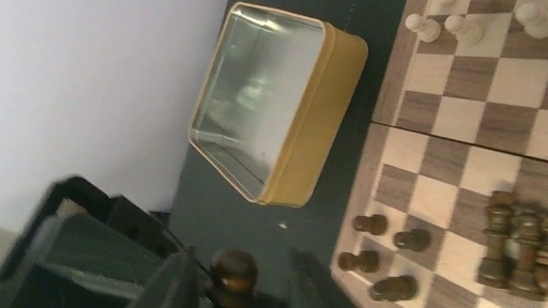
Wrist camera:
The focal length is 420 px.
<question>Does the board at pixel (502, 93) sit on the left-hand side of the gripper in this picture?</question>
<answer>No.</answer>
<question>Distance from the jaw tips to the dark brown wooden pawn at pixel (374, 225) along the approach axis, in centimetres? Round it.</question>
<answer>18 centimetres.</answer>
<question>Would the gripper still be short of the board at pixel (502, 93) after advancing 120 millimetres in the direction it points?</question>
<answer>Yes.</answer>
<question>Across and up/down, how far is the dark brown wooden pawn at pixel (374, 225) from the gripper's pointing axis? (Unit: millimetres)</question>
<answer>100 millimetres right / 128 millimetres down.</answer>
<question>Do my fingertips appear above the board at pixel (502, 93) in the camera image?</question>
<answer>No.</answer>
